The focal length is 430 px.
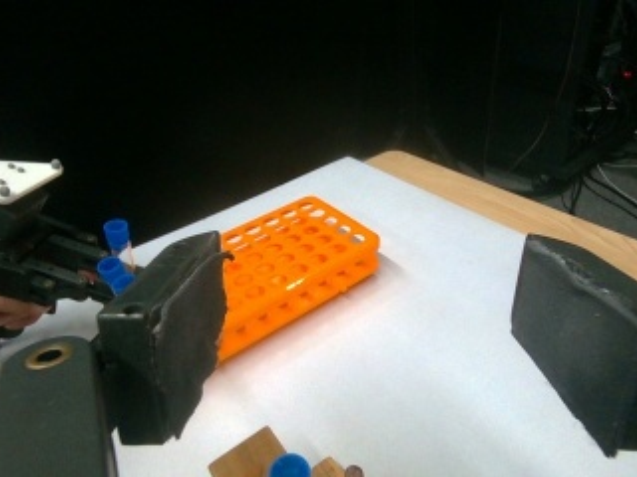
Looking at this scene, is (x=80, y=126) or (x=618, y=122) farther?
(x=618, y=122)

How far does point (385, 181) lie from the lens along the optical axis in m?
0.607

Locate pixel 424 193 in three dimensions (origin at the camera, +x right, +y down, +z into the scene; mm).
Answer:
(141, -59, 568)

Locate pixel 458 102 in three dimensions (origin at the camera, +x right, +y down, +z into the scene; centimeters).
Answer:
(51.3, -49.8, 156.6)

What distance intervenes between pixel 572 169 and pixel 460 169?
424 mm

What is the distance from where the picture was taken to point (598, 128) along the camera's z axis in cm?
168.9

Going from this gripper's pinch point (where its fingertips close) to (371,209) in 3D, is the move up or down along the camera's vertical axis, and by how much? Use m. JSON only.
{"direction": "up", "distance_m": 0.043}

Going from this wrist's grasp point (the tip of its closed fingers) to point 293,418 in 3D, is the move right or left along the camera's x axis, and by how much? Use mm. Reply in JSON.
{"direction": "left", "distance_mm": 29}

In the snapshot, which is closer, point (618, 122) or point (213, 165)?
point (213, 165)

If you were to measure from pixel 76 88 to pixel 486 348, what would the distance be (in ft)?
2.950

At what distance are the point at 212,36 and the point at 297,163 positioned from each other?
0.469m

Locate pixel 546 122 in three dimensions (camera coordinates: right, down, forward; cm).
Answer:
(77.5, -39.6, 145.0)

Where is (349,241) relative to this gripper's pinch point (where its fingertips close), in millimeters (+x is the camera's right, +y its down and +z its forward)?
(19, -4, 309)

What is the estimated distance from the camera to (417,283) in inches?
16.93

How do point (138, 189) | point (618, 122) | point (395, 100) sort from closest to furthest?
point (138, 189) < point (395, 100) < point (618, 122)

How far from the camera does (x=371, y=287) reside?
0.433 m

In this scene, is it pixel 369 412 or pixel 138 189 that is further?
pixel 138 189

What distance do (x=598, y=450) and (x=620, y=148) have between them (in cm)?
207.7

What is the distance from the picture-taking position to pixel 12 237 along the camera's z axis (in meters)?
0.333

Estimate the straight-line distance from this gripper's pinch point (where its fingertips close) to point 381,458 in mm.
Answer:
232

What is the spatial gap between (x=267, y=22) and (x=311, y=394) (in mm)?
1054

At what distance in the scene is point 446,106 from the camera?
159.9cm

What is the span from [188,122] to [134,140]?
0.458 feet

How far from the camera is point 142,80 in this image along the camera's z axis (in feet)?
3.135

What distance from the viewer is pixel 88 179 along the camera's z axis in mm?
952

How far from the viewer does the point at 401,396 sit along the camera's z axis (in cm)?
32.8

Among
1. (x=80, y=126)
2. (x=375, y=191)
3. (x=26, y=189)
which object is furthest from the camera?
(x=80, y=126)
